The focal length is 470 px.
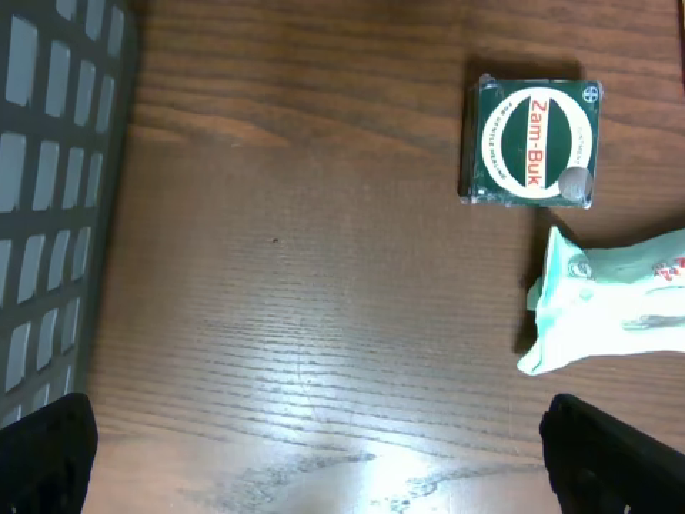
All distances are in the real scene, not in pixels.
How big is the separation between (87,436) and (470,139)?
0.221m

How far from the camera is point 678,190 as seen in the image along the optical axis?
0.267m

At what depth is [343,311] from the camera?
274 millimetres

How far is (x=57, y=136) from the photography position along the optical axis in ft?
0.591

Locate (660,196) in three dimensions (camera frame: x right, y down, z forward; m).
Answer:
(0.176, -0.034, 0.267)

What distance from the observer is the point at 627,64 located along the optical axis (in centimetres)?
26.0

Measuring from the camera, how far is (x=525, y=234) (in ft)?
0.883

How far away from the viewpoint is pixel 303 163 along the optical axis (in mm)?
265

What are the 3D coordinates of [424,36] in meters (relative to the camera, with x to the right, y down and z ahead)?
(0.045, -0.122, 0.258)

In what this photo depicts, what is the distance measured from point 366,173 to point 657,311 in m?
0.164

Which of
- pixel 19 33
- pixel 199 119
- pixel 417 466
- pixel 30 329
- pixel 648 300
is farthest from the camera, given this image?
pixel 417 466

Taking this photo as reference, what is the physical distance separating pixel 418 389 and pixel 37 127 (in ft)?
0.764

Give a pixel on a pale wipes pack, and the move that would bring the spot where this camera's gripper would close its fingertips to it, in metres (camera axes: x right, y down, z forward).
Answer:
(647, 291), offset (0.155, -0.017, 0.139)

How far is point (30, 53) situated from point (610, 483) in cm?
19.8

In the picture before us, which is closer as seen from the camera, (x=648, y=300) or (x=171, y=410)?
(x=648, y=300)

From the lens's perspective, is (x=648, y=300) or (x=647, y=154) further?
(x=647, y=154)

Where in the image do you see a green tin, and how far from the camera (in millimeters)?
[533, 143], 238 millimeters

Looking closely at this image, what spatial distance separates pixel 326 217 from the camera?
26.8 centimetres

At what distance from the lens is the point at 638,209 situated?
26.8 cm
